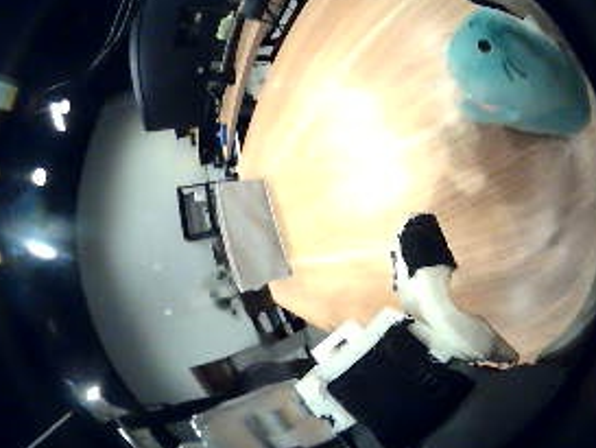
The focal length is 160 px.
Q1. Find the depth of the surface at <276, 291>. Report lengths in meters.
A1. 0.753

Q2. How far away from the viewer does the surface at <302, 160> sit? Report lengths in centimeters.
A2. 32.8

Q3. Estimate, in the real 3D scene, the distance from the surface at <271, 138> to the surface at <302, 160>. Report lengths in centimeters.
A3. 17.7

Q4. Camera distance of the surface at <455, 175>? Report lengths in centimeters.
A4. 11.0

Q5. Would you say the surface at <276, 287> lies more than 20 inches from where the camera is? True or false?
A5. true

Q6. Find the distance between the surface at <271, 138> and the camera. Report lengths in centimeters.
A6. 43.5

